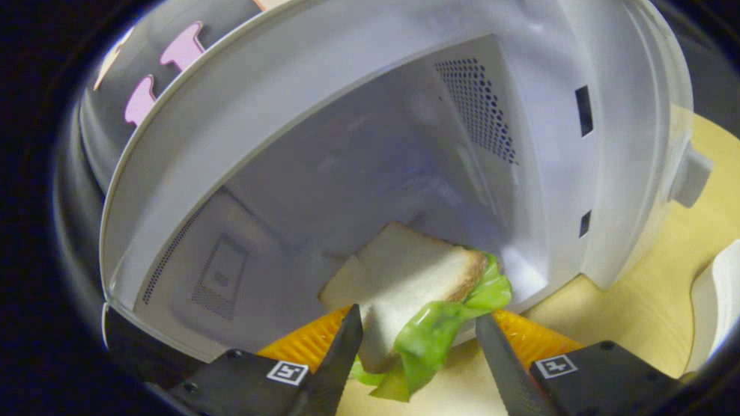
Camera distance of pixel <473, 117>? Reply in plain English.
Depth: 11.3 cm.
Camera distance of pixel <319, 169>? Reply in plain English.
Depth: 34.9 cm.
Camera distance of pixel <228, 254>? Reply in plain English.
Depth: 30.0 cm.
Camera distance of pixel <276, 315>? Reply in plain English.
Depth: 26.4 cm.
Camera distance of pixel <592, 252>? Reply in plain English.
Depth: 11.2 cm.
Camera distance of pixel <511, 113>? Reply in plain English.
Depth: 7.4 cm.
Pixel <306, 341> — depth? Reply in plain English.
Roughly 9.5 cm.
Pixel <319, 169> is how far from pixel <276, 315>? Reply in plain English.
Looks like 23.8 cm.
